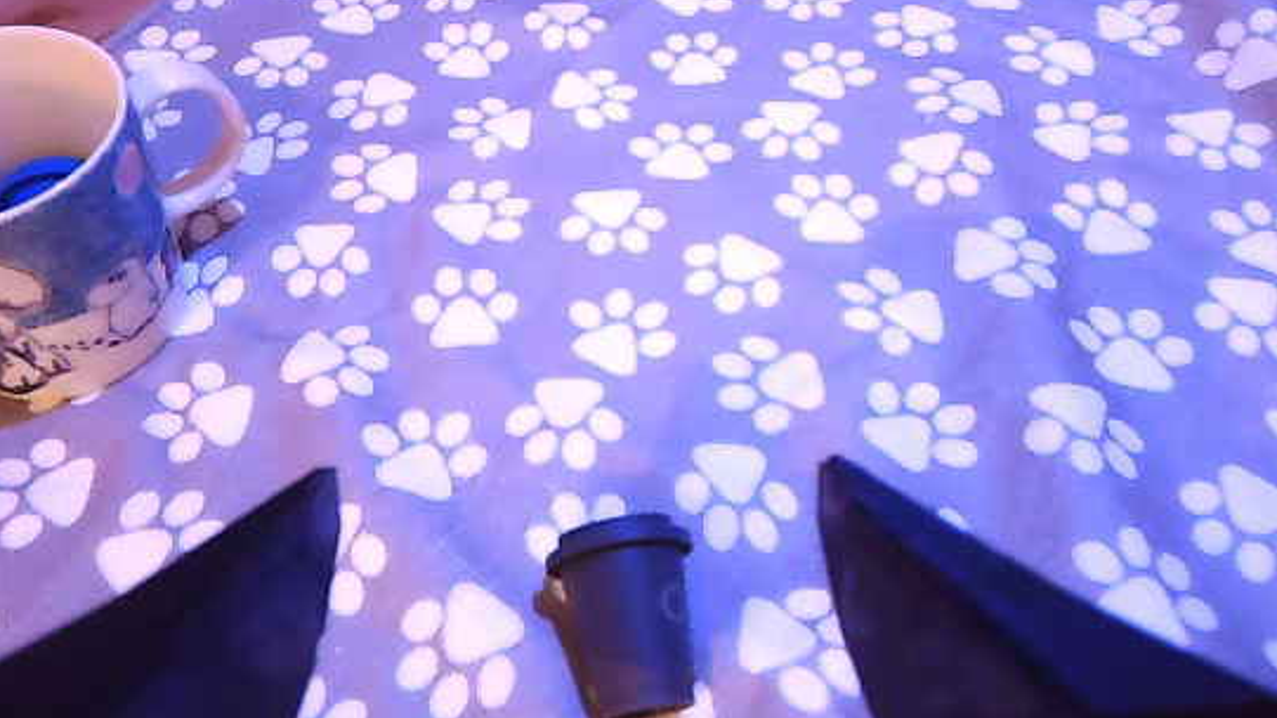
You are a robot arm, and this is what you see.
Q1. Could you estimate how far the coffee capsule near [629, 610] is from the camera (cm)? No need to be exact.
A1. 24 cm

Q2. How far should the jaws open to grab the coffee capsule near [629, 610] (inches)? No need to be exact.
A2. 1 in

